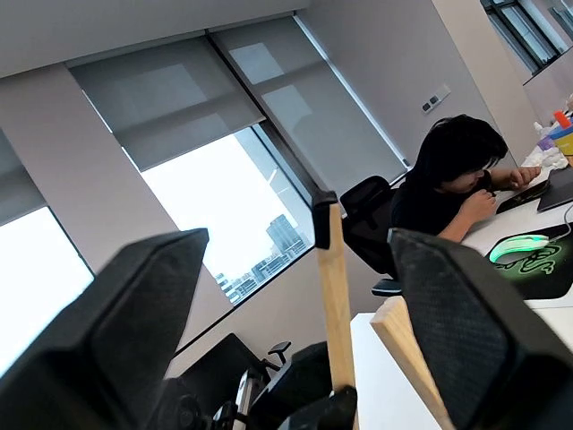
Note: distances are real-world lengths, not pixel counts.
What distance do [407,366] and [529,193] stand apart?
101.9cm

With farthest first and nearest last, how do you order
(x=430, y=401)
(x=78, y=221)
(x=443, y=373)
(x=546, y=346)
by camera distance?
(x=78, y=221)
(x=430, y=401)
(x=443, y=373)
(x=546, y=346)

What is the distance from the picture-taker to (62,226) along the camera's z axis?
150.3 cm

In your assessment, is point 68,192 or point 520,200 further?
point 68,192

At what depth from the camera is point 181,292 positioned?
78mm

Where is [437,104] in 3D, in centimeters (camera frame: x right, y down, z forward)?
(121.0, -101.7, 226.8)

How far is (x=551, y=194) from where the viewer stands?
2.636 ft

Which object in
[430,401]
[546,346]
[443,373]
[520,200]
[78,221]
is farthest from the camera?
[78,221]

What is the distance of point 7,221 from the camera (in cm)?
150.4

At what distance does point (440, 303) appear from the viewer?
66 millimetres

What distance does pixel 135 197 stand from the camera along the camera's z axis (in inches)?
65.20

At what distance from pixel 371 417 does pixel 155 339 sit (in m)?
0.55

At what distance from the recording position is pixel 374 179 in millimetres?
1557

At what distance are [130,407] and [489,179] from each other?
1.37 m

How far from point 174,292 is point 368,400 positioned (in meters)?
0.58

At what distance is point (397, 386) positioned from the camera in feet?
1.68

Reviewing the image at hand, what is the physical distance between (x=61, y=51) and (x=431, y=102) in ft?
8.66

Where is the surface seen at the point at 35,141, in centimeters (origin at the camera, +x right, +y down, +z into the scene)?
(-146.3, -48.8, 154.1)

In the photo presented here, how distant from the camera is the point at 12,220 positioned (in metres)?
1.51

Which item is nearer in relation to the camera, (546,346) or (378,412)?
(546,346)

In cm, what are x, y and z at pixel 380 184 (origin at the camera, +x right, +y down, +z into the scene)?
(50.9, -24.6, 156.5)

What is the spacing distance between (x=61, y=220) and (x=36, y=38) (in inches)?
39.24

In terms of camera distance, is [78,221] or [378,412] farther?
[78,221]
